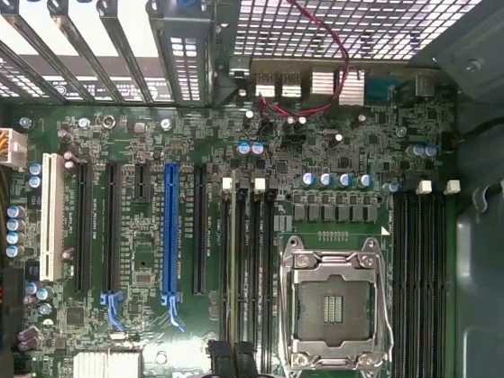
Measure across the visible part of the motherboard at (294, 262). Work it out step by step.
Physical size ~ 31.6 cm
Edge pixels: (15, 264), (454, 261)
Apparent size = sqrt((454 - 15)**2 + (264 - 261)**2) = 439 px
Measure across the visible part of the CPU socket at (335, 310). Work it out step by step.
Physical size ~ 8.3 cm
Edge pixels: (335, 369), (336, 250)
Apparent size = sqrt((336 - 335)**2 + (369 - 250)**2) = 119 px
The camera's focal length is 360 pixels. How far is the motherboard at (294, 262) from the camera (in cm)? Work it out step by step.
Distance = focal length * physical size / apparent size = 360 * 31.6 / 439 = 25.9 cm
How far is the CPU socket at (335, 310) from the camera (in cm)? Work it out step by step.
Distance = focal length * physical size / apparent size = 360 * 8.3 / 119 = 25.1 cm
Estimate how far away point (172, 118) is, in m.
0.255
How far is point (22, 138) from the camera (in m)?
0.245
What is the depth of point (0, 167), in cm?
23.8
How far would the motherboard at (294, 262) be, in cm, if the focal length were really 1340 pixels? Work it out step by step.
Distance = focal length * physical size / apparent size = 1340 * 31.6 / 439 = 96.5 cm
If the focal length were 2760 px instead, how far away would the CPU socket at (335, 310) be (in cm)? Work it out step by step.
Distance = focal length * physical size / apparent size = 2760 * 8.3 / 119 = 192.5 cm
